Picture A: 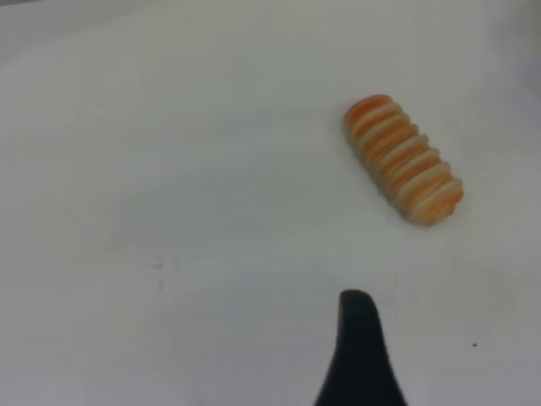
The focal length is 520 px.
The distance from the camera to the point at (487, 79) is 58.1 cm.
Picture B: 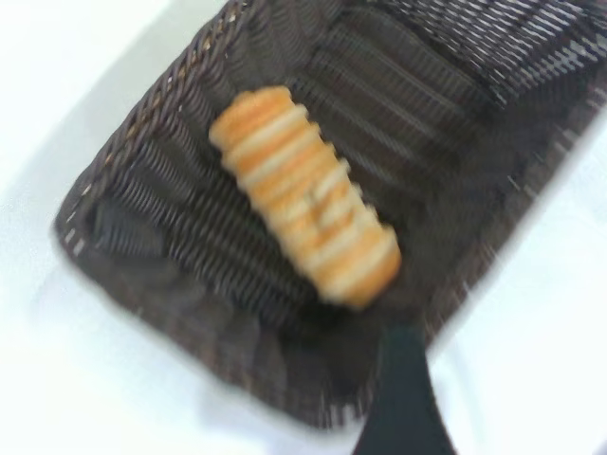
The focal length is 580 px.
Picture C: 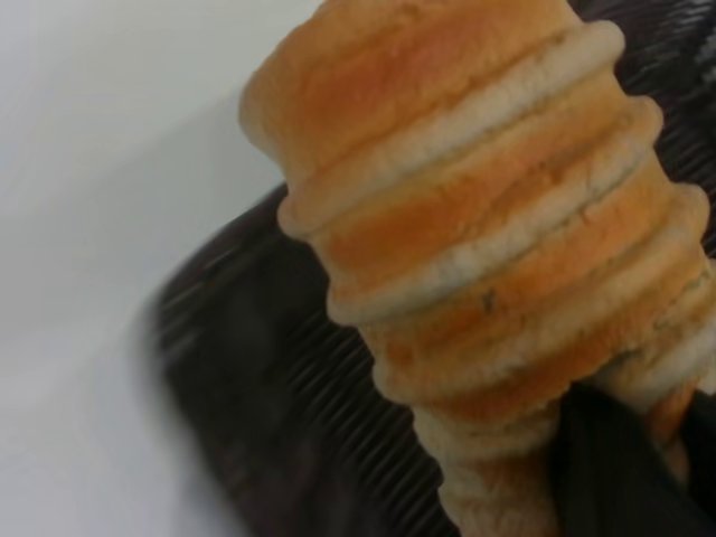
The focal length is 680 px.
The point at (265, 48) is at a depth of 33.7 cm.
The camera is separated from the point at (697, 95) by 36.5 cm.
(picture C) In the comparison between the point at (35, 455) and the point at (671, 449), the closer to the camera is the point at (671, 449).
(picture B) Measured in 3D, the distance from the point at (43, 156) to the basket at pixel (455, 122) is 29.3 cm.
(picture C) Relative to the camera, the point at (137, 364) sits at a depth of 30.1 cm.
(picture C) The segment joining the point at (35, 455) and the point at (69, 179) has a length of 12.1 cm.
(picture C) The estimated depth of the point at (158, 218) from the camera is 31.4 cm.
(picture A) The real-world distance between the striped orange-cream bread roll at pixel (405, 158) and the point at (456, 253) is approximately 10.3 cm.
